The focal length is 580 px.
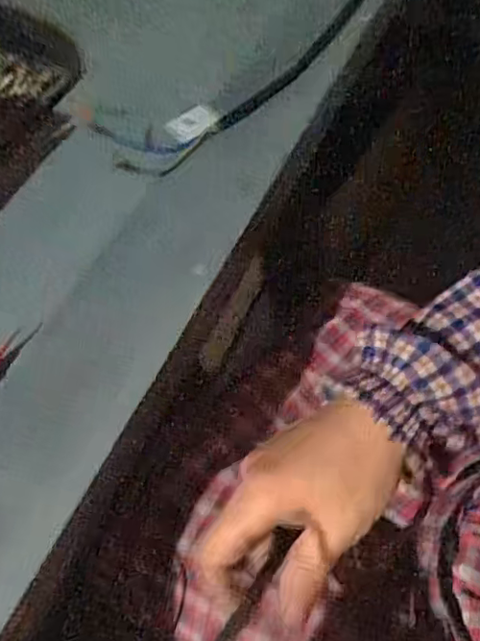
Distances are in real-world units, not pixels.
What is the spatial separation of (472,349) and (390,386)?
5.0 cm

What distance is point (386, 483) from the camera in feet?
0.90

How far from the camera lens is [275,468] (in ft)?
0.91

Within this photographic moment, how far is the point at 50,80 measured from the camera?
568 millimetres

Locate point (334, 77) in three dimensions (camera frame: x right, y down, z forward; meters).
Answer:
(0.090, -0.217, 0.553)

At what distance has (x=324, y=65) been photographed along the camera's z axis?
0.54 metres

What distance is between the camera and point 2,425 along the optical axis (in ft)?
1.25

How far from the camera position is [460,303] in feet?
1.00

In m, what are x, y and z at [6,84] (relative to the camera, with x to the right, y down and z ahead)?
(-0.199, -0.200, 0.559)

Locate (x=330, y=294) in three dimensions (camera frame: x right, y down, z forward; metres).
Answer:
(0.094, -0.022, 0.586)

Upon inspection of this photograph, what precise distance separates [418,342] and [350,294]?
0.31m

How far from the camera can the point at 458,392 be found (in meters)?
0.28

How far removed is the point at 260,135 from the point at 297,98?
0.177 ft

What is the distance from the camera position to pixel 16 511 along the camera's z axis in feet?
1.14

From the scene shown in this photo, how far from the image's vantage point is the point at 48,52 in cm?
57.4
